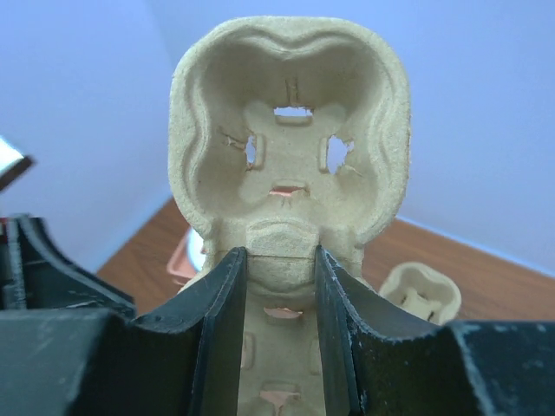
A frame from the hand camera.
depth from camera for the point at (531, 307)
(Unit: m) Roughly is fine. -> about 0.52 m
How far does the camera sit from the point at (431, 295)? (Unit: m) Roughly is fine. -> about 0.53 m
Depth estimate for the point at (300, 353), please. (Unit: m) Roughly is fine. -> about 0.18 m
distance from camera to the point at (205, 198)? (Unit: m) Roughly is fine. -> about 0.15 m
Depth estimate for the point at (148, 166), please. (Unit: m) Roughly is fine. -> about 0.81 m
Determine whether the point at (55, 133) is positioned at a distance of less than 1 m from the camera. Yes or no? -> yes
